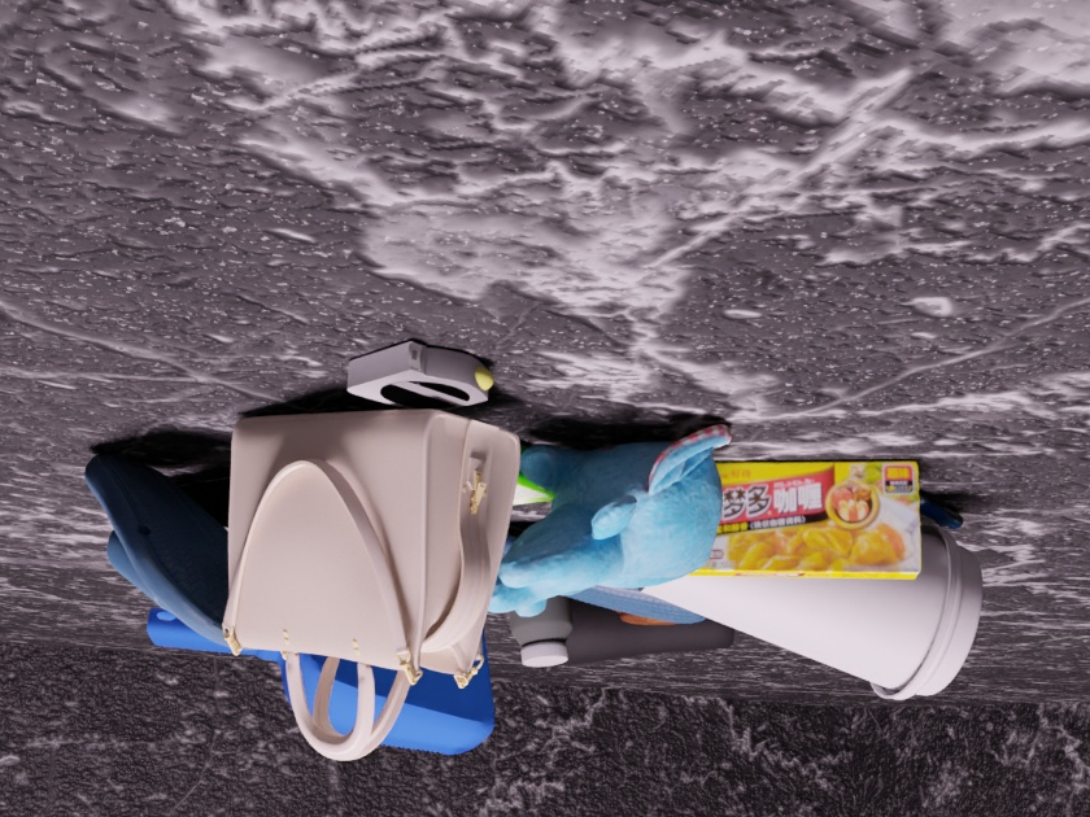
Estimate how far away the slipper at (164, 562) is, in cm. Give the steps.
Opposite edges: (85, 469), (228, 596)
True size across the view ≈ 13.1 cm
Size in pixels = √((228 - 85)² + (596 - 469)²) = 191 px
Focal length ≈ 1190 px
Depth = focal length · true size / size in pixels = 1190 · 13.1 / 191 = 81.6 cm
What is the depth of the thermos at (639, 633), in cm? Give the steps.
Opposite edges: (522, 645), (735, 635)
True size across the view ≈ 23.3 cm
Size in pixels = √((735 - 522)² + (645 - 635)²) = 213 px
Depth = focal length · true size / size in pixels = 1190 · 23.3 / 213 = 130.2 cm
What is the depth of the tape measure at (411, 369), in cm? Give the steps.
Opposite edges: (346, 372), (493, 377)
True size across the view ≈ 7.8 cm
Size in pixels = √((493 - 346)² + (377 - 372)²) = 147 px
Depth = focal length · true size / size in pixels = 1190 · 7.8 / 147 = 63.1 cm
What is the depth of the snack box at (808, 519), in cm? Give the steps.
Opposite edges: (719, 520), (921, 520)
True size across the view ≈ 13.4 cm
Size in pixels = 921 - 719 = 202 px
Depth = focal length · true size / size in pixels = 1190 · 13.4 / 202 = 78.9 cm
